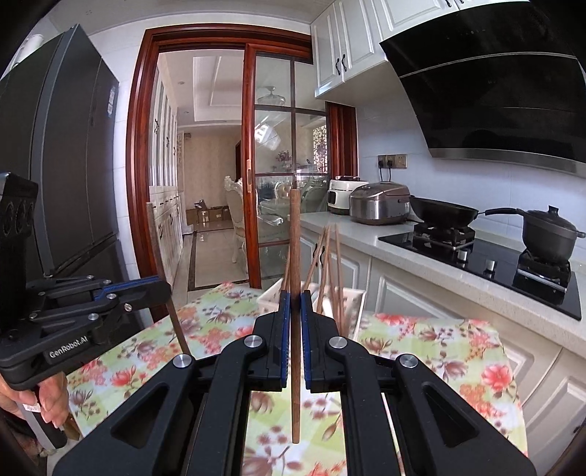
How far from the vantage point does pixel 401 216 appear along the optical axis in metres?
1.11

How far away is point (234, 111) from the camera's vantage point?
4.23 m

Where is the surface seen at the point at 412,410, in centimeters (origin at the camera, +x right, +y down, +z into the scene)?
(3.5, 5.0, 4.6)

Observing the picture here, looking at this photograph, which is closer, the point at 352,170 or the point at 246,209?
the point at 246,209

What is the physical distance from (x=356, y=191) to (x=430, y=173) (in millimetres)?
460

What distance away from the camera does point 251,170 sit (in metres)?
1.44

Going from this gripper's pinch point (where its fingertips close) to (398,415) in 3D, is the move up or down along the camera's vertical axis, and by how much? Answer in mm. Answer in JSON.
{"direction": "down", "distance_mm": 21}

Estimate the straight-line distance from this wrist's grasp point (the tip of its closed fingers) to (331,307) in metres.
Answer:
0.24

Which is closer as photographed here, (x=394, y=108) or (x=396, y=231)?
(x=396, y=231)

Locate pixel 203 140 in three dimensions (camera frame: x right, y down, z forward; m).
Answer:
(-2.408, -2.672, 5.198)

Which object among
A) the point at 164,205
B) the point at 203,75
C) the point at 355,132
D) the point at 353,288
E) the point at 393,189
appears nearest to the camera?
the point at 353,288

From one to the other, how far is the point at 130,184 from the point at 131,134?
311mm

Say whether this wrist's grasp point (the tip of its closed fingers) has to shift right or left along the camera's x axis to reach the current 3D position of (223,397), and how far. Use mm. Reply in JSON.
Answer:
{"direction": "left", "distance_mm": 22}

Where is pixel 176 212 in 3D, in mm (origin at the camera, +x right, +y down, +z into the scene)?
(-1786, -452, 3076)

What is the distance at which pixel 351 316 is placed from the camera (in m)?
0.35

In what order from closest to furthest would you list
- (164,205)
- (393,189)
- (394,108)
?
1. (393,189)
2. (394,108)
3. (164,205)

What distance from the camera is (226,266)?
2.80m

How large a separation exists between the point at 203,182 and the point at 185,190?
538 mm

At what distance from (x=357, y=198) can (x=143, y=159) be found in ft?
4.32

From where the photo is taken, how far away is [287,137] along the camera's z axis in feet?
5.05

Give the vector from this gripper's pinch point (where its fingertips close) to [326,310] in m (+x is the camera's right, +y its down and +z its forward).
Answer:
(0.050, 0.073, 0.220)

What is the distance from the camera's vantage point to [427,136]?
2.895 feet

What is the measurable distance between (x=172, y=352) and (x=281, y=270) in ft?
4.54

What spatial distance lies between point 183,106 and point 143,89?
2699 mm

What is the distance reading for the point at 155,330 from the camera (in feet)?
1.47

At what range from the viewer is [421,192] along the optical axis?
1142 millimetres

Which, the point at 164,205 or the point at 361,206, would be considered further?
the point at 164,205
